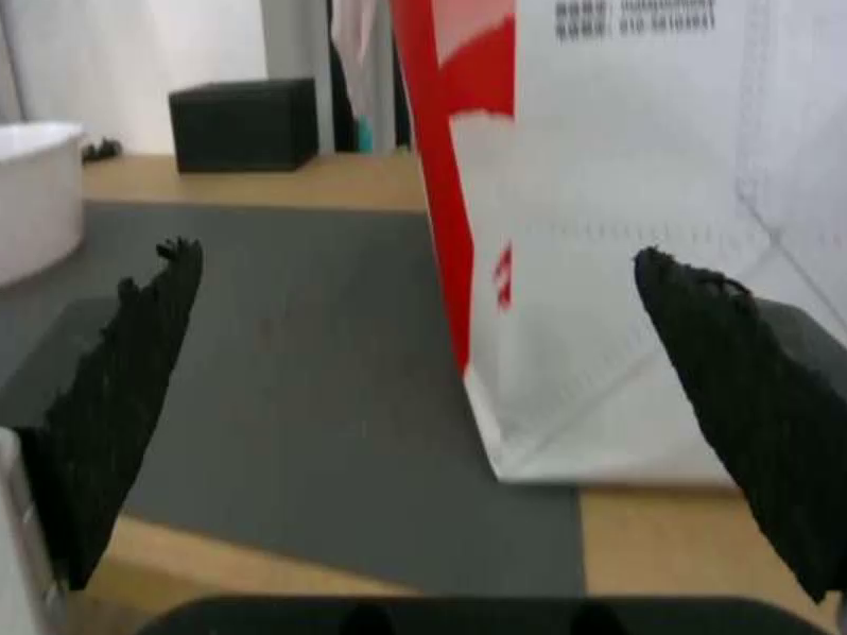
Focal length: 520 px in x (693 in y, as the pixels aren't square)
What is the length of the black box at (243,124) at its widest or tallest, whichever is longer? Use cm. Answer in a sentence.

Tip to tip, the black box at (243,124) measures about 22.5 centimetres.

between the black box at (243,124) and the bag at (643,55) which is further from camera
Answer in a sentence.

Out of the black box at (243,124) and the bag at (643,55), the one further from the camera is the black box.

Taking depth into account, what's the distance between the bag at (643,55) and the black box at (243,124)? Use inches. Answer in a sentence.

From the bag at (643,55) to the black box at (243,124) it is 26.0 inches.

